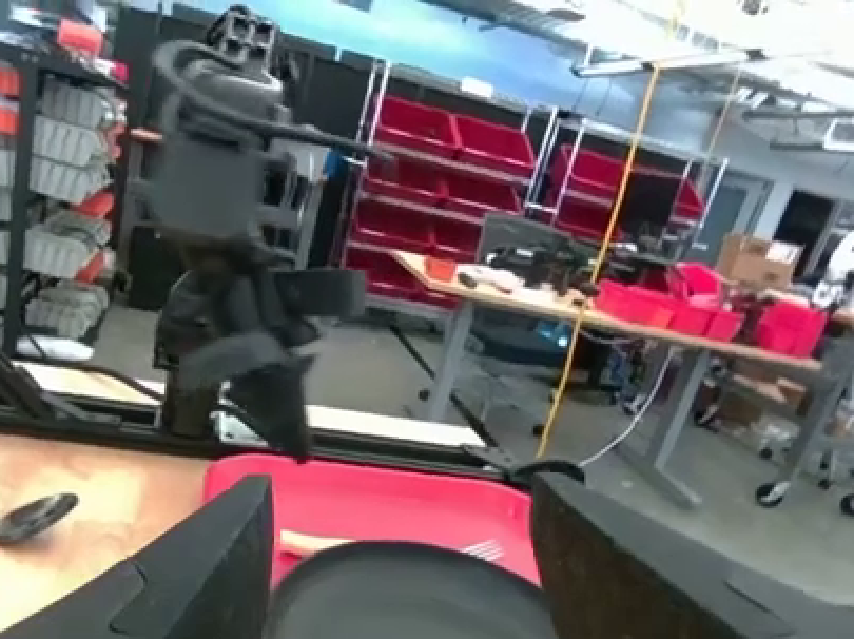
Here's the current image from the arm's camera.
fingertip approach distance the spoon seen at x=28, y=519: 0.319 m.
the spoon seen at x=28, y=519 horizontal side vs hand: Left.
